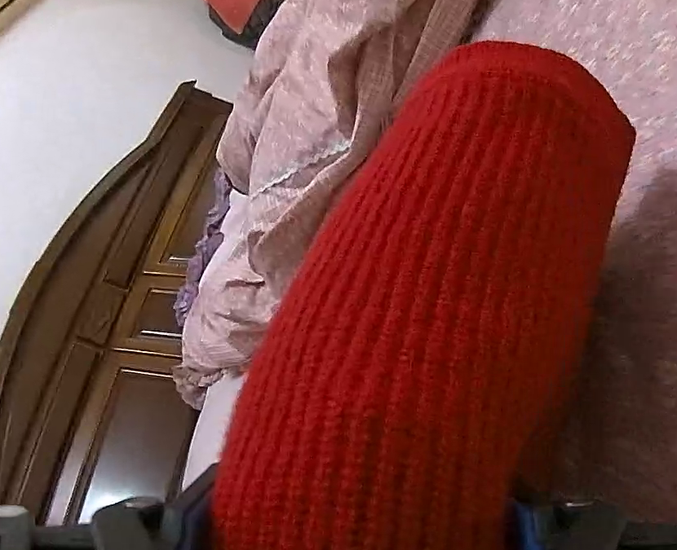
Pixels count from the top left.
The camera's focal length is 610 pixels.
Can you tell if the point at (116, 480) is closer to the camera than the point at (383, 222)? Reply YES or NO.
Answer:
NO.
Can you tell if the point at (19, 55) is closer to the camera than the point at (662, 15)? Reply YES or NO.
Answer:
NO.
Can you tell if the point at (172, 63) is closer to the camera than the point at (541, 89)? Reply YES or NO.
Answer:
NO.
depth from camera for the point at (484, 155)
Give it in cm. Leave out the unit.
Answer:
14.4
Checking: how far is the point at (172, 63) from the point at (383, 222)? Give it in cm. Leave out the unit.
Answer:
252.4
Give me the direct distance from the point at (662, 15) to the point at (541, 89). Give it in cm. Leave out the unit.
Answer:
19.4
